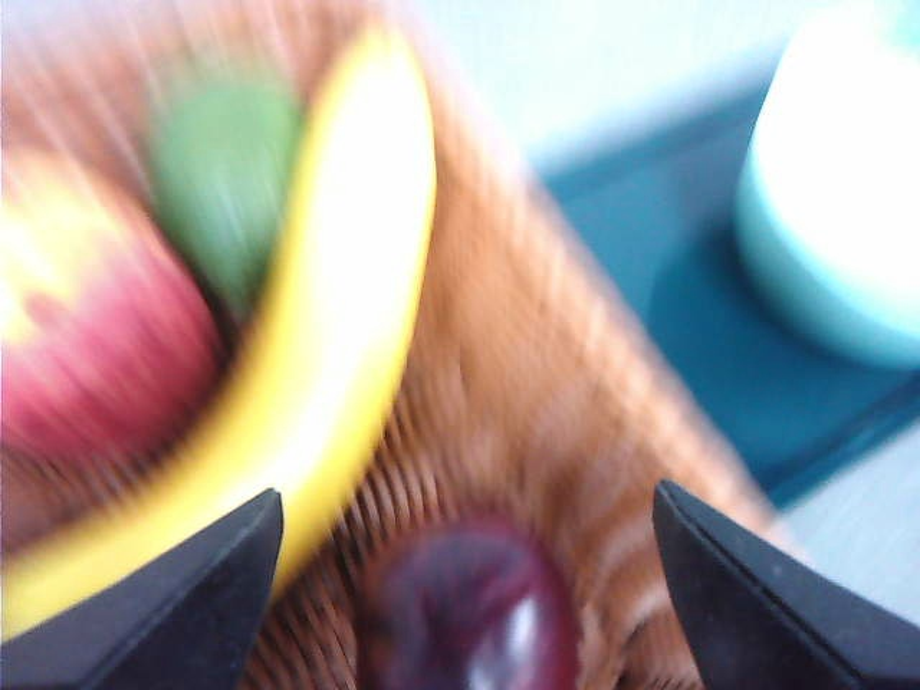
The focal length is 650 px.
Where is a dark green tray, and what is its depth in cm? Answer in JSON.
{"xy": [650, 204], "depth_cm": 27.5}
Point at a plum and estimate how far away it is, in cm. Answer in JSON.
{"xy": [465, 607], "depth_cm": 14.7}
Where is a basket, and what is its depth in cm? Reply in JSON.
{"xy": [541, 410], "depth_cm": 20.5}
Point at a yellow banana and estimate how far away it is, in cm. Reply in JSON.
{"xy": [295, 420], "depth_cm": 17.7}
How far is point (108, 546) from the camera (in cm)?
15.0
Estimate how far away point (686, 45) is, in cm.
31.7
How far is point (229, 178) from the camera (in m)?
0.20
